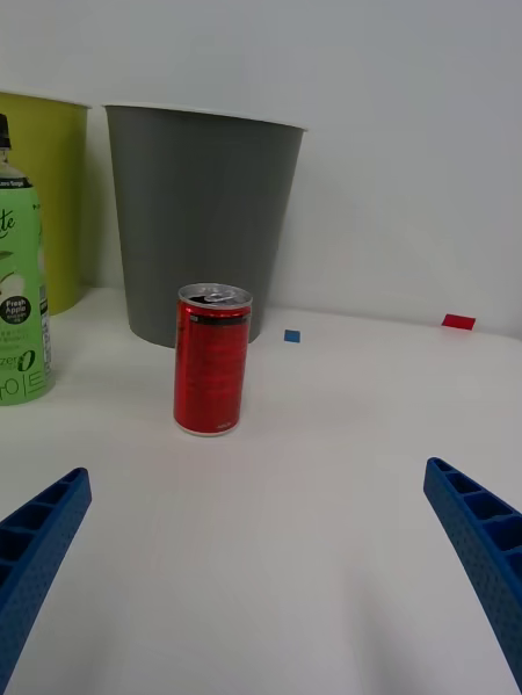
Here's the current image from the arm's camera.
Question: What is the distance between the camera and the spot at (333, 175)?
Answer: 57.7 cm

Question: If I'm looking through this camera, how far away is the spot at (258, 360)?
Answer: 48.3 cm

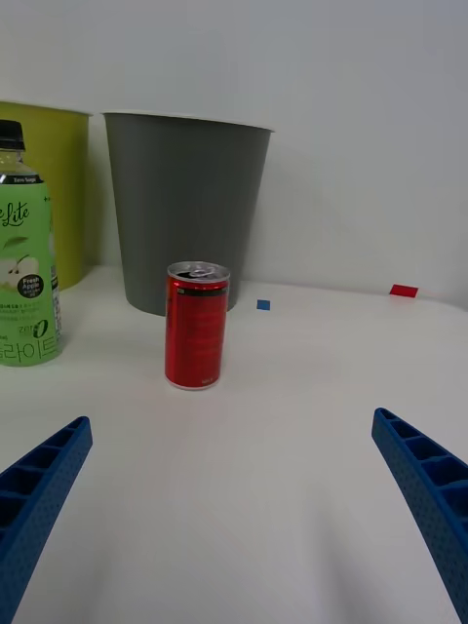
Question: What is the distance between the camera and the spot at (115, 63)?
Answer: 52.6 cm

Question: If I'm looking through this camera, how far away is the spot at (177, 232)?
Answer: 43.6 cm

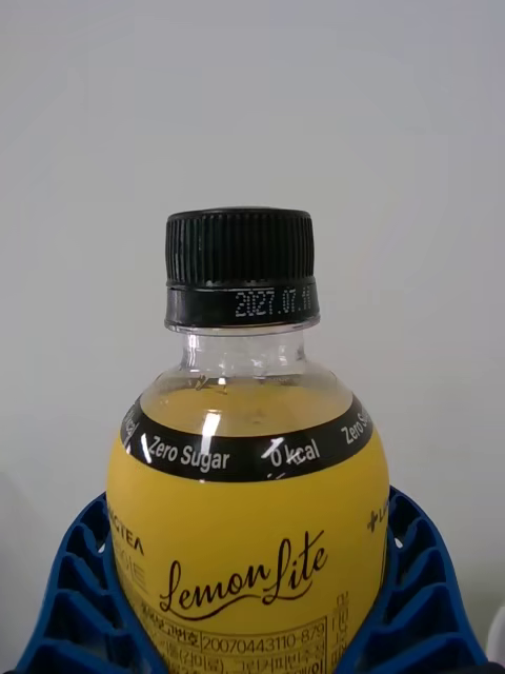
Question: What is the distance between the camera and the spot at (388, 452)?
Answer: 36.1 cm

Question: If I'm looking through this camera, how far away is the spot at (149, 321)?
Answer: 38.1 cm

